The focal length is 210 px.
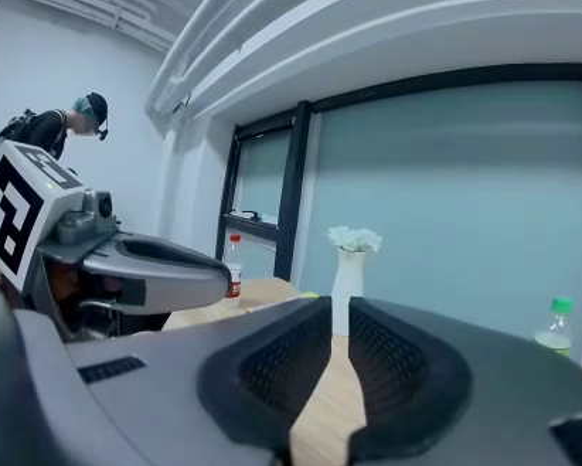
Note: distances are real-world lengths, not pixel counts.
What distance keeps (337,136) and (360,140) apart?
0.17 meters

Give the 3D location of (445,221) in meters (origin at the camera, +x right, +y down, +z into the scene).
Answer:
(0.649, -0.026, 0.754)

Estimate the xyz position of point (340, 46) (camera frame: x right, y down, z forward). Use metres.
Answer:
(0.192, -0.874, 0.745)

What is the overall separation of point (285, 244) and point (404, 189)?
79.9 cm

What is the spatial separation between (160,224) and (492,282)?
9.011 ft

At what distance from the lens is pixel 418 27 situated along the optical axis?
467mm

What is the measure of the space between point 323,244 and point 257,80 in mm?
1204

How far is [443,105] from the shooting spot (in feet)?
2.31

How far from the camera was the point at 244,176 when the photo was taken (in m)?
1.99

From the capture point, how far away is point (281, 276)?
1411 mm

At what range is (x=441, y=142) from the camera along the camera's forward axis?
738 millimetres

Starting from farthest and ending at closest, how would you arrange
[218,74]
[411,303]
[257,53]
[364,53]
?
[218,74] → [257,53] → [411,303] → [364,53]

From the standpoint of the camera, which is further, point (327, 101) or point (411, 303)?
point (327, 101)

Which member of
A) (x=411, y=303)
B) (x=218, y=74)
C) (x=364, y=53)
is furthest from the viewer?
(x=218, y=74)

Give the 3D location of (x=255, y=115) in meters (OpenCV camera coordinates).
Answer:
(-0.333, -0.962, 1.635)

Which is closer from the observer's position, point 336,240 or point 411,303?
point 336,240

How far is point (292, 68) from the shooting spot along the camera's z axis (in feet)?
3.24

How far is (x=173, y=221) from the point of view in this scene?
7.609ft

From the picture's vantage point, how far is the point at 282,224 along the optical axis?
1.40 m

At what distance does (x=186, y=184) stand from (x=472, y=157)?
7.594 ft

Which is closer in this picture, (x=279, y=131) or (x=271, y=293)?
(x=271, y=293)

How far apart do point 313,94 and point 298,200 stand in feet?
2.27

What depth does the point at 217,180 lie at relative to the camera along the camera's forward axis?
199.2cm
